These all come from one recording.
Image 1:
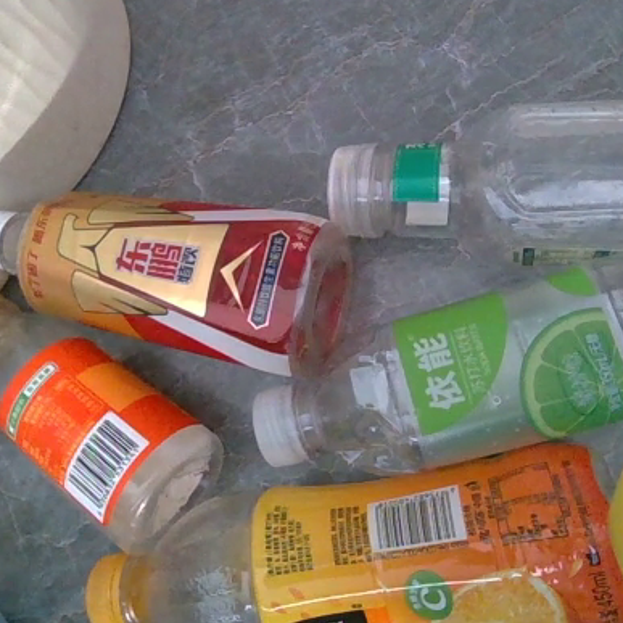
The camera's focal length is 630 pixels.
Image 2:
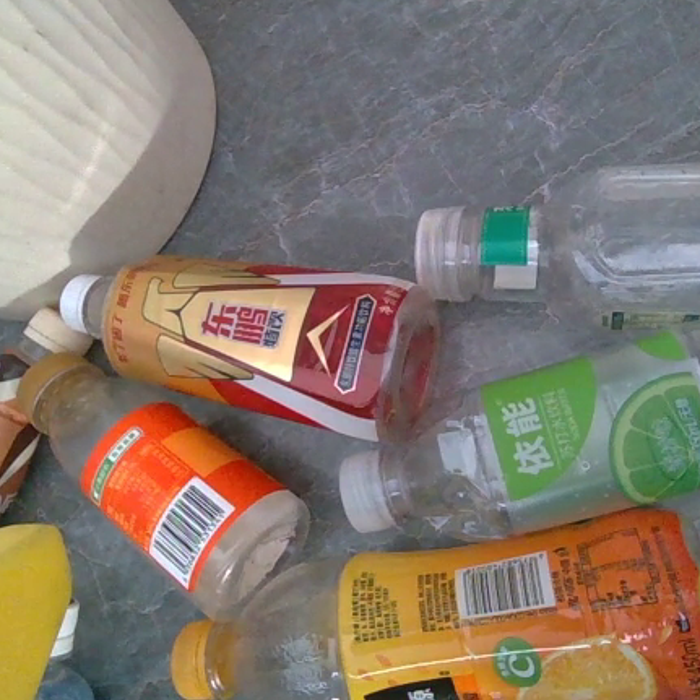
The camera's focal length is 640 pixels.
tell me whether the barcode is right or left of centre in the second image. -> right
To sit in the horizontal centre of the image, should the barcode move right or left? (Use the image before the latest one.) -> left
